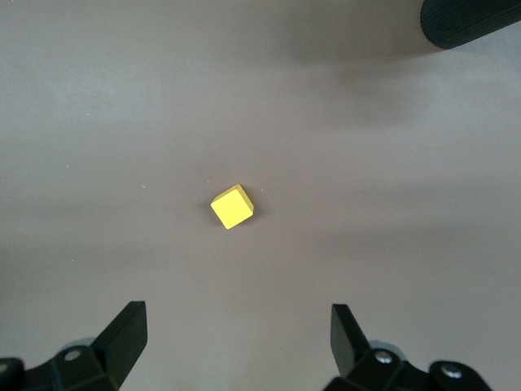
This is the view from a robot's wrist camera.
I can touch the yellow block at (232,205) with my fingertips by moving 1.3 in to the left, 0.3 in up and 12.8 in forward.
